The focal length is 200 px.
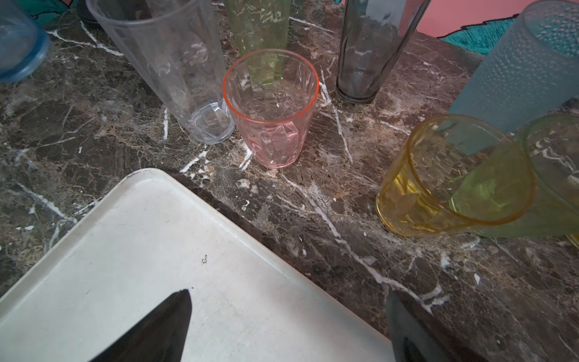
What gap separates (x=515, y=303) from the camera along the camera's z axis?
7.43 inches

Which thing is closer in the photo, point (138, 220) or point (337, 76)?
point (138, 220)

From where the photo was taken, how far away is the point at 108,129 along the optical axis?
275mm

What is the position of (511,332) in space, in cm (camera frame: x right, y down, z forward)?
(20.1, 12.1, 18.0)

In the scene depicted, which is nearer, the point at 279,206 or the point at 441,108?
the point at 279,206

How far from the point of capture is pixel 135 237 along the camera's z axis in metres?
0.215

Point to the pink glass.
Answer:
[270, 115]

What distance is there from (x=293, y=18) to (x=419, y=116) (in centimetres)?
27.5

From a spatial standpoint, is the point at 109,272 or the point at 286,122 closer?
the point at 286,122

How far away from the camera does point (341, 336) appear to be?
0.178 m

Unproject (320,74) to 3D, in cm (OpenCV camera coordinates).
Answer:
(5.2, -16.2, 31.1)

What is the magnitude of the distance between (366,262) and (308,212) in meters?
0.075

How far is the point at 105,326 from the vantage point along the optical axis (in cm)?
18.4

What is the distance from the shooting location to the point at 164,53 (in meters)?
0.153

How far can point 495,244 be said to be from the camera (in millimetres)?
210

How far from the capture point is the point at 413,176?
0.140 m

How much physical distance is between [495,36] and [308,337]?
474 mm

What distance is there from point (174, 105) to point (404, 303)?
0.231 m
